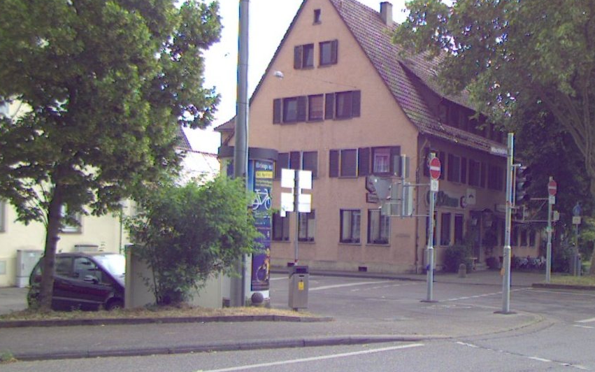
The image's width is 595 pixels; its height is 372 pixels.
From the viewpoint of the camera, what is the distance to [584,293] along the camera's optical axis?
21255 millimetres

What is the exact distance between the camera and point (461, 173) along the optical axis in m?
36.7

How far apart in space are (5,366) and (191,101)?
5448 mm

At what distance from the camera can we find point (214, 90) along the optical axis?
1203 centimetres

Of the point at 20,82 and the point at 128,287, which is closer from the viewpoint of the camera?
the point at 20,82

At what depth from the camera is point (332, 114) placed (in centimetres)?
3509

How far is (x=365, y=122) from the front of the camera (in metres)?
34.0

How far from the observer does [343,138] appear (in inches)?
1366

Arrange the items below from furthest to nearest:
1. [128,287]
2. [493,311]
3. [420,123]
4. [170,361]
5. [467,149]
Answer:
1. [467,149]
2. [420,123]
3. [493,311]
4. [128,287]
5. [170,361]

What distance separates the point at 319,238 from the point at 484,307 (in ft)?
64.9

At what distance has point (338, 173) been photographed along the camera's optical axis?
34.7 m

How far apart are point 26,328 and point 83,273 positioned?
6.18 meters

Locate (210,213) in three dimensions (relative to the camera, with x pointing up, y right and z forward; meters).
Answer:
(-0.47, -1.49, 12.05)

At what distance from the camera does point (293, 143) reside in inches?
1439

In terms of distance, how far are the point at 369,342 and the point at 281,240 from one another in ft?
88.2

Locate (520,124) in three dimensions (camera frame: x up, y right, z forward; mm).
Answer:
(3073, 11637, 35586)

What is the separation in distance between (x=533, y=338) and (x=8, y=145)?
8.74 meters

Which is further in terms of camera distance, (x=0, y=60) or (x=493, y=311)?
(x=493, y=311)

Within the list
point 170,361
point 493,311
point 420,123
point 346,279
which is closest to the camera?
point 170,361

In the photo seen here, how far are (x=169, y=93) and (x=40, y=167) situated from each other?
8.46 ft

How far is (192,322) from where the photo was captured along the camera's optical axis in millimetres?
10473

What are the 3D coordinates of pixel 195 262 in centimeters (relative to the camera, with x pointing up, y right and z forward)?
(-130, -177, 1213)

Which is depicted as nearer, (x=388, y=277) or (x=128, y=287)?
(x=128, y=287)
